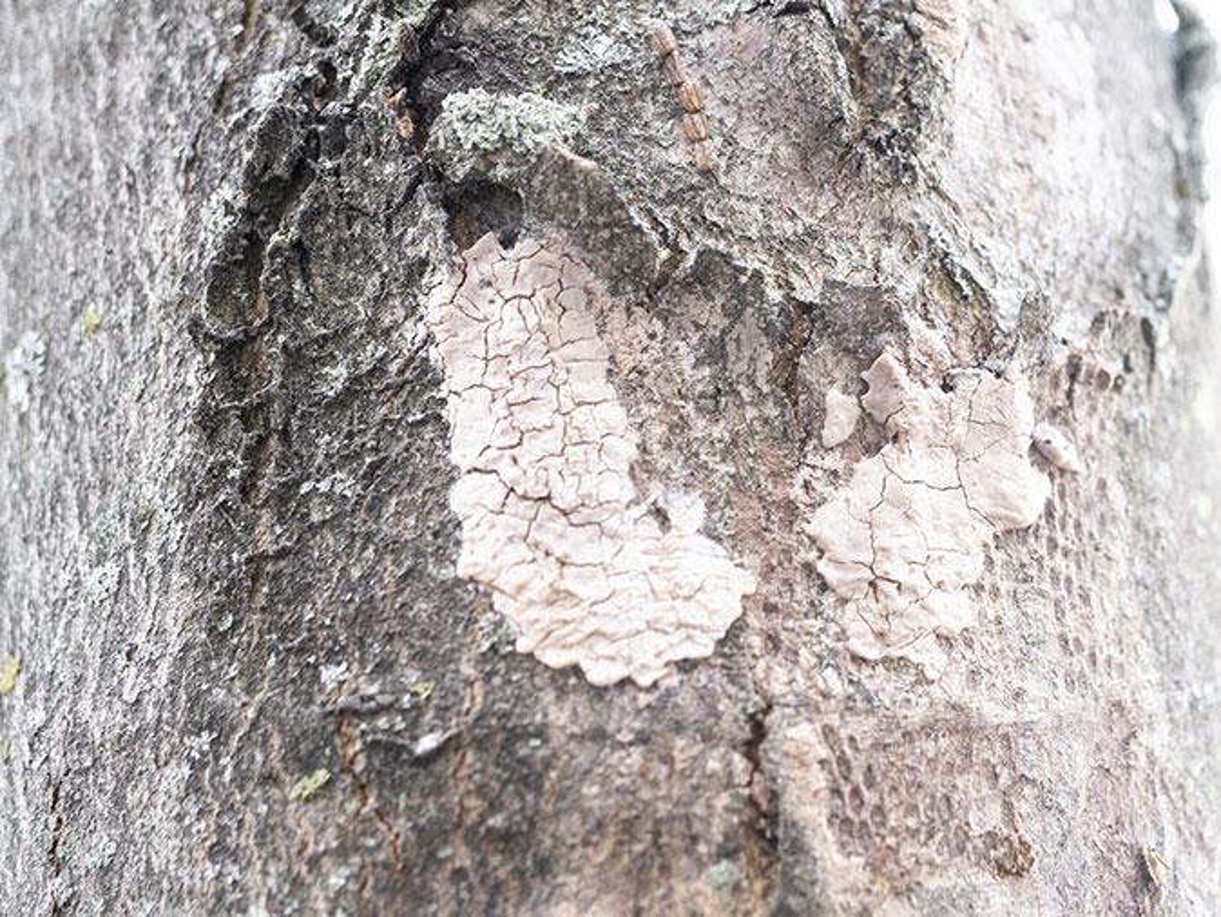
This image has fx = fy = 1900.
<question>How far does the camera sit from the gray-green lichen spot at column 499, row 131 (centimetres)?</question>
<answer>36.4cm</answer>
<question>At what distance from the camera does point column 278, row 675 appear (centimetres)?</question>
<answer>36.2cm</answer>
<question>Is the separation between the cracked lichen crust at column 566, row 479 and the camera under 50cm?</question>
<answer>yes</answer>
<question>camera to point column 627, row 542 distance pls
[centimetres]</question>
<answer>35.2cm</answer>
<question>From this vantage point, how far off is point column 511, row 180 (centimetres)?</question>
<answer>36.5cm</answer>
